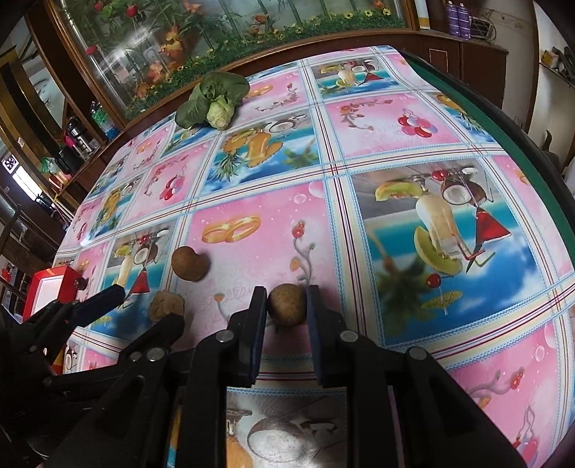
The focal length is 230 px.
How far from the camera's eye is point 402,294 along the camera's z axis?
112mm

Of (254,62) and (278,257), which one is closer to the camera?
(278,257)

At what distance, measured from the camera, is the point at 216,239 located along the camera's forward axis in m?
0.178

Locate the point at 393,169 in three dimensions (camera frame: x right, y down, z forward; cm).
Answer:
(8.5, -5.2, 16.3)

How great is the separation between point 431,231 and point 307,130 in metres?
0.170

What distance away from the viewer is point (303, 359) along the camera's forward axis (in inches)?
4.29

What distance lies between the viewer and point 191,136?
1.143 ft

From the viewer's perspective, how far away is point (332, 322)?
0.089 m

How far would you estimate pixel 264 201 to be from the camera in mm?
185

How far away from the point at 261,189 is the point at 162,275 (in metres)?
0.115

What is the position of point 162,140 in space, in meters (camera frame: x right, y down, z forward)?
(-0.258, -0.194, 0.394)

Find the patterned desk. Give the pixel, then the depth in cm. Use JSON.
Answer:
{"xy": [417, 103], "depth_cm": 21.2}

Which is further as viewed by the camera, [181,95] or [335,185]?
[181,95]

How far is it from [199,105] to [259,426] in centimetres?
37.5

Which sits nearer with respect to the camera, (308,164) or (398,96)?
(308,164)

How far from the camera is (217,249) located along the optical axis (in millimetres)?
172

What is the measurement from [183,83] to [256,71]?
1.358ft

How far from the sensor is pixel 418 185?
14.8 cm
